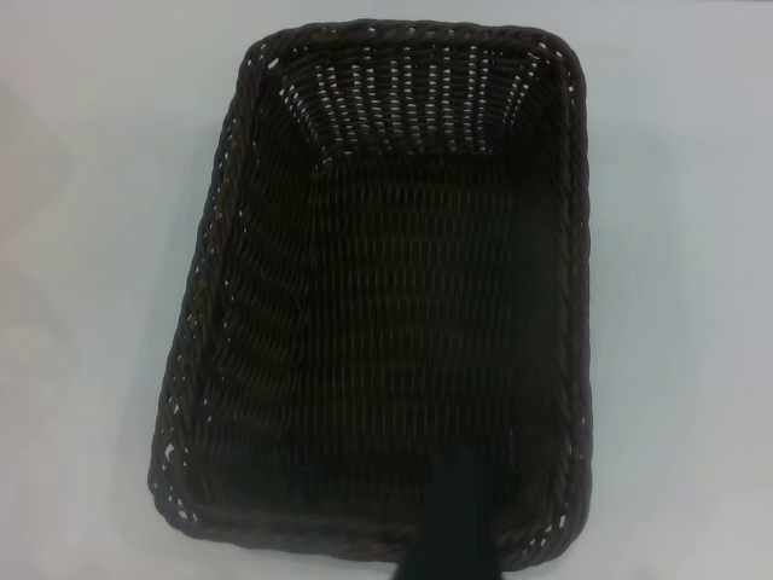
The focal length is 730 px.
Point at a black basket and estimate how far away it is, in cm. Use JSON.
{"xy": [387, 326], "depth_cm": 44.2}
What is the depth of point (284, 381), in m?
0.430
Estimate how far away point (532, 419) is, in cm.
37.0
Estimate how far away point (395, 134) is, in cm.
49.5
